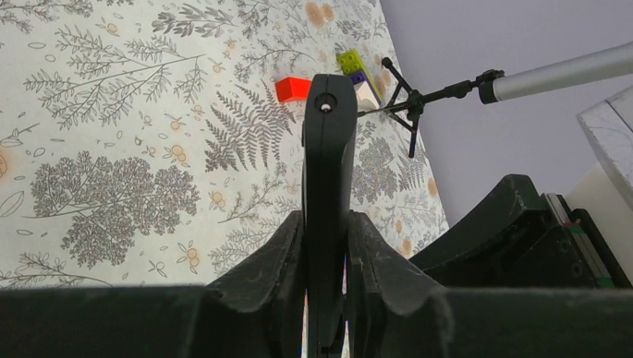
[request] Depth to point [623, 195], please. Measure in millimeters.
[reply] Roughly 126 millimeters.
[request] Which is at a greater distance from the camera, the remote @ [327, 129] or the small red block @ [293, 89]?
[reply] The small red block.
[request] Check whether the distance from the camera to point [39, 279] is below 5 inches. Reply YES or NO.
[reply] NO.
